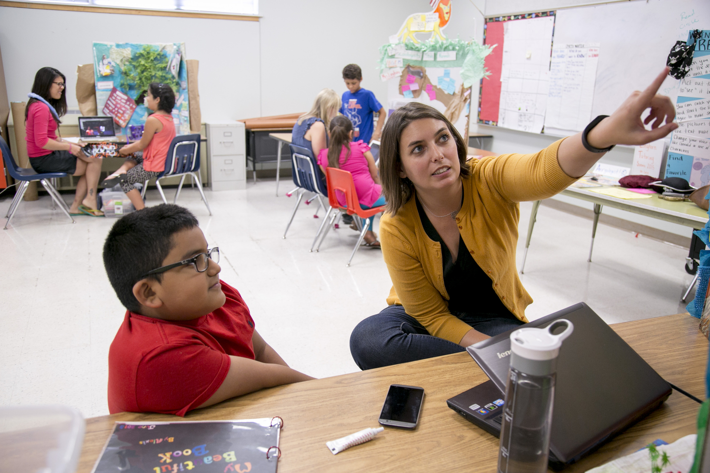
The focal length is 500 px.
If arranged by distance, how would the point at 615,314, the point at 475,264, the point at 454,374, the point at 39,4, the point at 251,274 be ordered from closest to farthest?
the point at 454,374 → the point at 475,264 → the point at 615,314 → the point at 251,274 → the point at 39,4

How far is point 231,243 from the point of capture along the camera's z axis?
164 inches

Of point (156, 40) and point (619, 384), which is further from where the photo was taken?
point (156, 40)

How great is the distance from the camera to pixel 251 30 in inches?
257

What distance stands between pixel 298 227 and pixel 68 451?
413cm

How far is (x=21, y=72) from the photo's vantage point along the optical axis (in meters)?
5.54

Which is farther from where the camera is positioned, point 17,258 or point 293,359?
point 17,258

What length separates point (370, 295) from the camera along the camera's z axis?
324cm

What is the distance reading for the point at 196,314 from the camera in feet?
3.45

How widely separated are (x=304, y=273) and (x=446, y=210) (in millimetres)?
2121

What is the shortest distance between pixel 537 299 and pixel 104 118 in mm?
4512

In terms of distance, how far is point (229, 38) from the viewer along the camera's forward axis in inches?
253

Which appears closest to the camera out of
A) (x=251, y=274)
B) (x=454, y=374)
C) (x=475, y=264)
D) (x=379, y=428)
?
(x=379, y=428)

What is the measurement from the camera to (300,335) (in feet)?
8.80

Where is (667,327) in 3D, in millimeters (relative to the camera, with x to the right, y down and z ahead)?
(803, 235, 1284)

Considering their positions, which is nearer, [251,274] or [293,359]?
[293,359]

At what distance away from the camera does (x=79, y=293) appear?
3150 millimetres

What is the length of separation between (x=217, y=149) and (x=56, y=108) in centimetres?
169

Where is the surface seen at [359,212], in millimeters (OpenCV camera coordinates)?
(34, -177, 3711)

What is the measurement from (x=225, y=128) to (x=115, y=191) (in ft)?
4.67

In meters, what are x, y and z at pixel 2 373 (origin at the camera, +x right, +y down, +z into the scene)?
(-1.59, 0.62, 2.26)

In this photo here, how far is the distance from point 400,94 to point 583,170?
3.86 m

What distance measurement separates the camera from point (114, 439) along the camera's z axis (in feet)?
2.74
